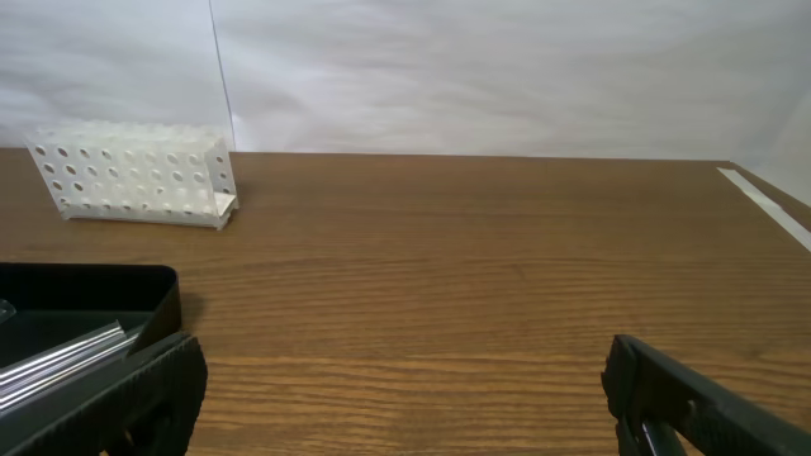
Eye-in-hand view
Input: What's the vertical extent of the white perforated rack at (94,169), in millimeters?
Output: 94
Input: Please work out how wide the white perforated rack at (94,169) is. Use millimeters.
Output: 105
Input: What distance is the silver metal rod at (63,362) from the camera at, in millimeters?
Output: 290
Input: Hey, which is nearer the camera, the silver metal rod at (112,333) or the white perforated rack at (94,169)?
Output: silver metal rod
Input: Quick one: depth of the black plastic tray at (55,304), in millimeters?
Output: 334
